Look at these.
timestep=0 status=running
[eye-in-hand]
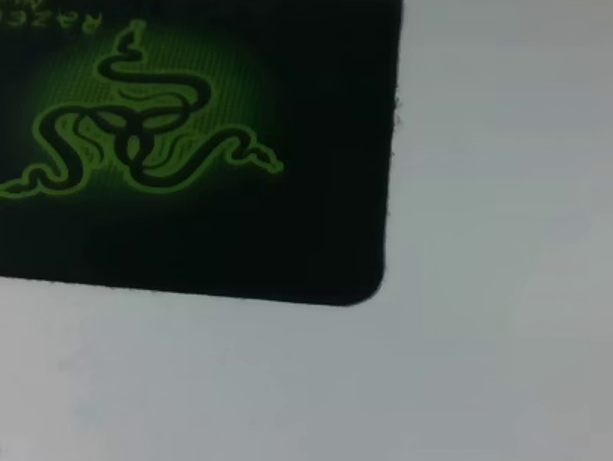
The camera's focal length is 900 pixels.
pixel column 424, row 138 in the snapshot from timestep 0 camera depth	494 mm
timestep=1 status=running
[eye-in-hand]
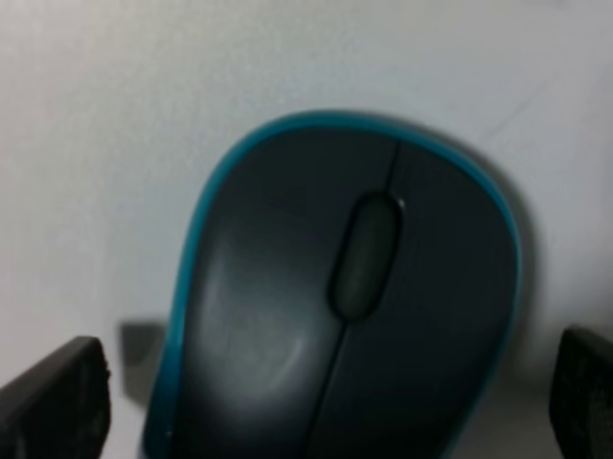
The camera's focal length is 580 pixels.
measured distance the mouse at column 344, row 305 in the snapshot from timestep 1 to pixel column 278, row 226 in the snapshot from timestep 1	16 mm
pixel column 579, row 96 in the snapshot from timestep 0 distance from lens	513 mm
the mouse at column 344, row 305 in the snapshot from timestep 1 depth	88 mm
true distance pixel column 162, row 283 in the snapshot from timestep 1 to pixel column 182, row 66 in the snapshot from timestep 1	45 mm
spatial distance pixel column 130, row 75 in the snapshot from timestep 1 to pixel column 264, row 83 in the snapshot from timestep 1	25 mm
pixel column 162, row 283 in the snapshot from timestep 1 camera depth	123 mm
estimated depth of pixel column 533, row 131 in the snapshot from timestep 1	107 mm
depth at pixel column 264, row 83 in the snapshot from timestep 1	108 mm
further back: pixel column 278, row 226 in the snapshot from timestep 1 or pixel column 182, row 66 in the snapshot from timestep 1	Pixel column 182, row 66 in the snapshot from timestep 1
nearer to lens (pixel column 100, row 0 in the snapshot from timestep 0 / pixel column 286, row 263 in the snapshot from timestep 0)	Pixel column 286, row 263 in the snapshot from timestep 0
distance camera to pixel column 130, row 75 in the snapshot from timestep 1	110 mm
